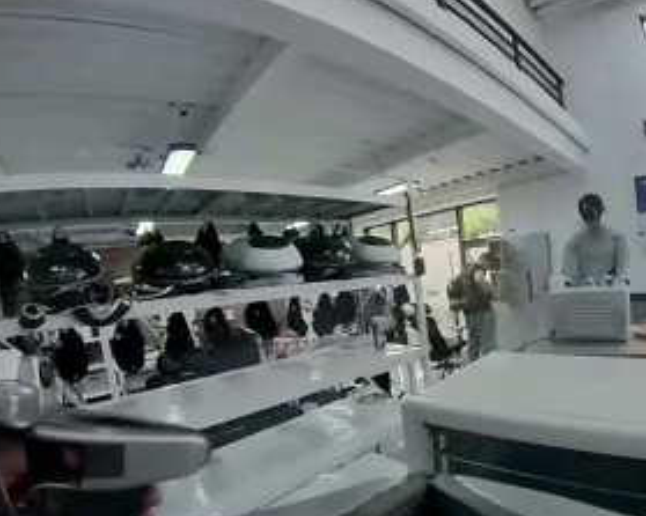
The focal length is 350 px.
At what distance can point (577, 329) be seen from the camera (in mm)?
1445

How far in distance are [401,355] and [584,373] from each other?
1.545 metres

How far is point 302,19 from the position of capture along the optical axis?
1.613m

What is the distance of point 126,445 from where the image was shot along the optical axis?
0.614 feet

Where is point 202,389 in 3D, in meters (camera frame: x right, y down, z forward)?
(-0.594, 0.603, 1.636)

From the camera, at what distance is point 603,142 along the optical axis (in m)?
3.493

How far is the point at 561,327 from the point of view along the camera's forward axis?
151.2cm

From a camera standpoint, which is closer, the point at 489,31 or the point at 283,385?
the point at 283,385

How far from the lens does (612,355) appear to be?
45.17 inches

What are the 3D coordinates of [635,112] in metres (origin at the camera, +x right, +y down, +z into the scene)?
(3.685, -2.027, 3.132)

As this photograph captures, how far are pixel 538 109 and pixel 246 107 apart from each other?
2580 mm

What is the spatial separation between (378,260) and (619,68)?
4.482 m

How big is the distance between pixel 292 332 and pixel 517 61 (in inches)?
143.64

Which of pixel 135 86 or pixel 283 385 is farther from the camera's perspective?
pixel 135 86

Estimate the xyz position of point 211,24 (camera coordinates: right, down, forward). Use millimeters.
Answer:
(-722, -1380, 2004)

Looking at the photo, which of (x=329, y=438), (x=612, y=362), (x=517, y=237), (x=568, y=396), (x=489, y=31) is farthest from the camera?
(x=517, y=237)

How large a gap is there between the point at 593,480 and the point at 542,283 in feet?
14.800

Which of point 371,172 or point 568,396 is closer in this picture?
point 568,396

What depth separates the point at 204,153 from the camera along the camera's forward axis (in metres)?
3.259

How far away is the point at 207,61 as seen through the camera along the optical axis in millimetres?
2353

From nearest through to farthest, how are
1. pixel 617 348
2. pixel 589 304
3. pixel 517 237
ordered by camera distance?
pixel 617 348 → pixel 589 304 → pixel 517 237

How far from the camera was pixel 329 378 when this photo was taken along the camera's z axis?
158.1cm

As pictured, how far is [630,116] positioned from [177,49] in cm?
478.4
